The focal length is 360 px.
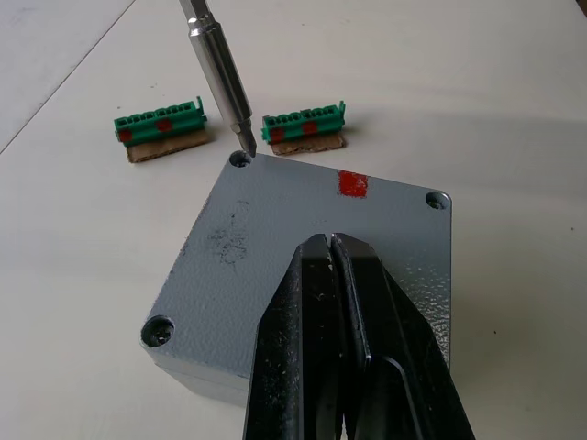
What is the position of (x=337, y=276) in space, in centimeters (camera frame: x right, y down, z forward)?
(1.0, 1.3, 8.2)

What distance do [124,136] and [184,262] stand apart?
11.8 cm

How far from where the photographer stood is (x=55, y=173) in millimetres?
189

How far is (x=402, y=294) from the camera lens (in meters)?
0.073

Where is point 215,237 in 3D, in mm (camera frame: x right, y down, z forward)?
(-24, 6, 108)

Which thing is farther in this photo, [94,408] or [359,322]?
[94,408]

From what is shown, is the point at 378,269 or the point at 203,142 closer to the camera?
the point at 378,269

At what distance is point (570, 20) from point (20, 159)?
0.435 meters

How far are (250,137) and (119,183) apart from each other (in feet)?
0.348

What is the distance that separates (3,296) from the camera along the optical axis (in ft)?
0.489

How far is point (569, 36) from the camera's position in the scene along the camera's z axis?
299mm

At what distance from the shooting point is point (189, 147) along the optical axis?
0.203 metres

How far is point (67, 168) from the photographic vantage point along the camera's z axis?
0.192 meters

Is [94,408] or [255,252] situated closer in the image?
[255,252]

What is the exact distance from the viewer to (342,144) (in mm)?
210

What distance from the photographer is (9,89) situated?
0.226 metres

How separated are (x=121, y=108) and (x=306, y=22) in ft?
0.523

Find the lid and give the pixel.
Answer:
(240, 267)
